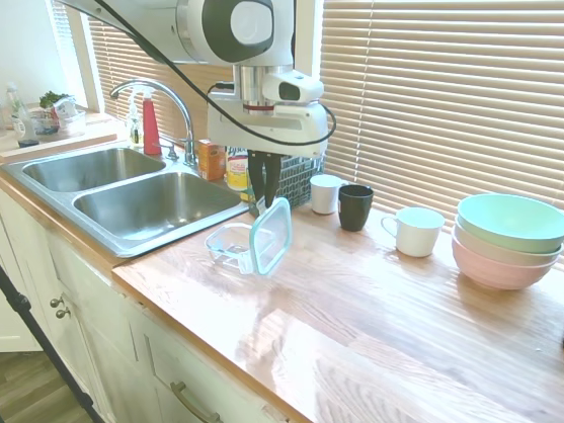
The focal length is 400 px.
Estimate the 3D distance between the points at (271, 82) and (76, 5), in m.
0.24
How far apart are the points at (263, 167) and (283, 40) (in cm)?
18.4
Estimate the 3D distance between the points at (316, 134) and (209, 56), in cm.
17.5
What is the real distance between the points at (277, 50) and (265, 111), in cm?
8.2
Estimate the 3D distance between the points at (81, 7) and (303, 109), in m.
0.28
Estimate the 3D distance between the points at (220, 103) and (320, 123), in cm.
16.7
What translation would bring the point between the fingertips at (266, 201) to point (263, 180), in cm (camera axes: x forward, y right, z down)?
-2.0, -0.5, -3.3
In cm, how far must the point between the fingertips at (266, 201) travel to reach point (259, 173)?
5.5
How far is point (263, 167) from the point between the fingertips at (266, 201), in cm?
6.6
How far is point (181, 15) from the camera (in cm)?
45.5
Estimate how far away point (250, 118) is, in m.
0.60
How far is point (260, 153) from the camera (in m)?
0.63
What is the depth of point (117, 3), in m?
0.46
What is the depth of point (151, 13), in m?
0.49
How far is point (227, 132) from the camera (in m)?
0.63
